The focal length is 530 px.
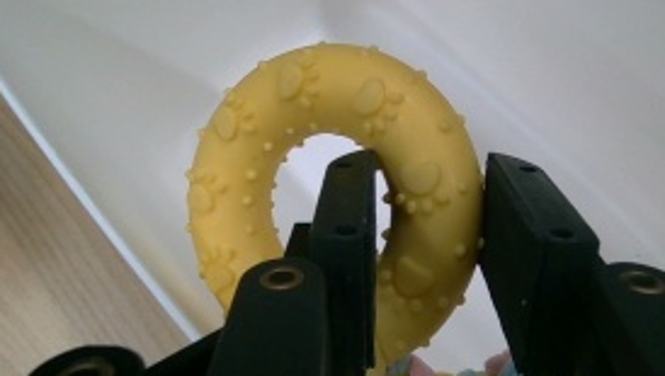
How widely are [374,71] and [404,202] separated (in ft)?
0.08

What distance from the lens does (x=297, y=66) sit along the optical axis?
0.331 feet

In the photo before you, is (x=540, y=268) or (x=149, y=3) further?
(x=149, y=3)

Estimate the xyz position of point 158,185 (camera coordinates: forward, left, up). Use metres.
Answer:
(0.264, 0.083, 0.001)

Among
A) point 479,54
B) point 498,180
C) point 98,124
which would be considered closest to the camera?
point 498,180

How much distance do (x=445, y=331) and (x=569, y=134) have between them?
0.11 meters

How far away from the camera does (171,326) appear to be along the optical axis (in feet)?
0.83

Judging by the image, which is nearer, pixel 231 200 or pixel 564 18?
pixel 231 200

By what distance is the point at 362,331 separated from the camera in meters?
0.08

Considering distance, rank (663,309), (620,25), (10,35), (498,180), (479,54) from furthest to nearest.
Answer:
1. (479,54)
2. (620,25)
3. (10,35)
4. (498,180)
5. (663,309)

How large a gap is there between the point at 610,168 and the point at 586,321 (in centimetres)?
20.0

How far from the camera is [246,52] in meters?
0.28

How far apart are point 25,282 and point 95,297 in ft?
0.12

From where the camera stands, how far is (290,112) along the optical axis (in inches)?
4.07

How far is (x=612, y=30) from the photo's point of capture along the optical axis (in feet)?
0.64

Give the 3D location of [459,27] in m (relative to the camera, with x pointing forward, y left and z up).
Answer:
(0.267, -0.067, 0.083)

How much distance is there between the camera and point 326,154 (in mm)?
280

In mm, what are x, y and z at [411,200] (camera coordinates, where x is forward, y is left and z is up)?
(97, -15, -2)

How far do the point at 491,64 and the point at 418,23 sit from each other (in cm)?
4.8

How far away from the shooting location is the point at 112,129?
23.0 centimetres

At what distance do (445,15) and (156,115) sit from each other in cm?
15.3

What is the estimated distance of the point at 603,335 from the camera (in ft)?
0.21

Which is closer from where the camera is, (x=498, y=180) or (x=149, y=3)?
(x=498, y=180)
